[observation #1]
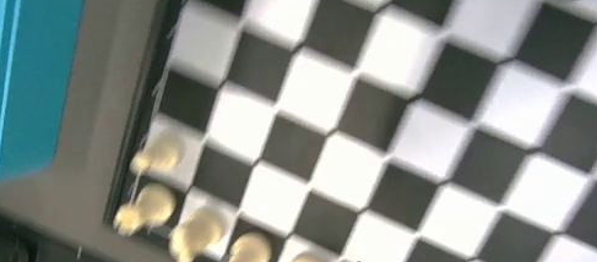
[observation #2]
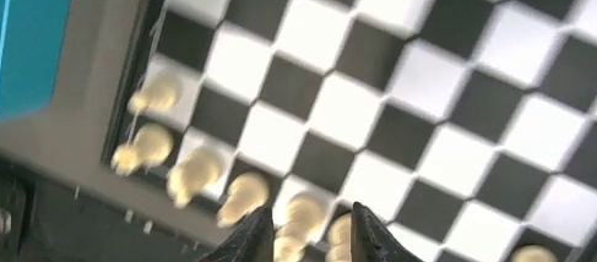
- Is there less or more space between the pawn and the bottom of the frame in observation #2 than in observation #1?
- More
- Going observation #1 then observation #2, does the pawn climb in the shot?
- Yes
